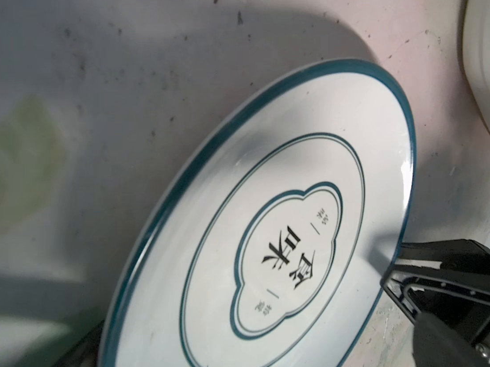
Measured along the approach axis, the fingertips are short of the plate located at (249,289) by 0.03 m.
